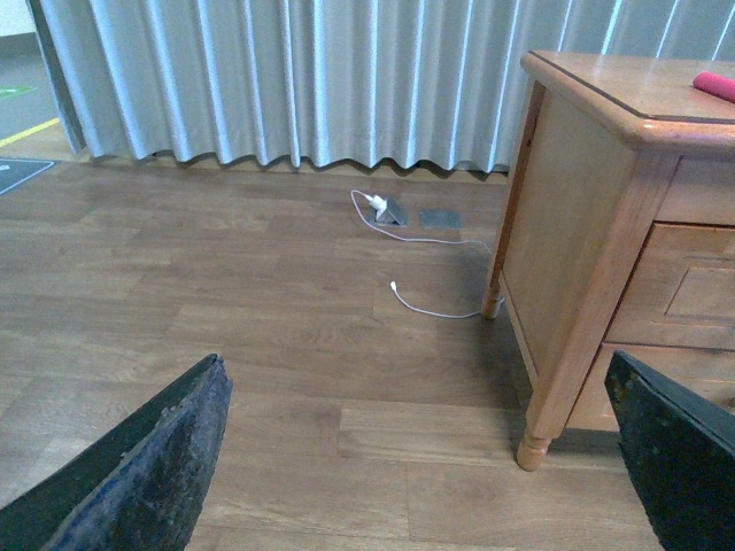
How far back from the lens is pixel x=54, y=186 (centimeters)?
148.8 centimeters
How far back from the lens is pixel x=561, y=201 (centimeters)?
57.9 centimeters
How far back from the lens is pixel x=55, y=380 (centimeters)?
81.7 centimeters
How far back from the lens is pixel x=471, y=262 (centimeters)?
120.8 centimeters
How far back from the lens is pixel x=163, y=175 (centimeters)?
161.0 centimeters
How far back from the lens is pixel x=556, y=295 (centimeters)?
58.4 centimeters
